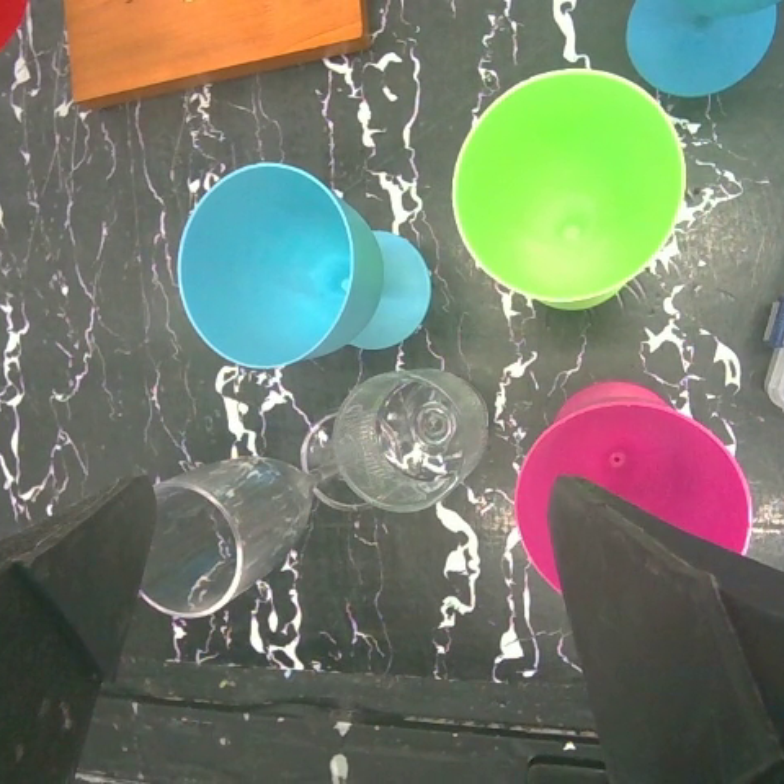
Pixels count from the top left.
Q: how far left-right is the wooden block at pixel <152, 48> relative to the hand
A rough figure will do. Tell me briefly.
A: 125 millimetres left.
Q: By how much should the gripper move forward to bring its tips level with the wooden block at pixel <152, 48>? A rough figure will do. Tell me briefly.
A: Approximately 400 millimetres.
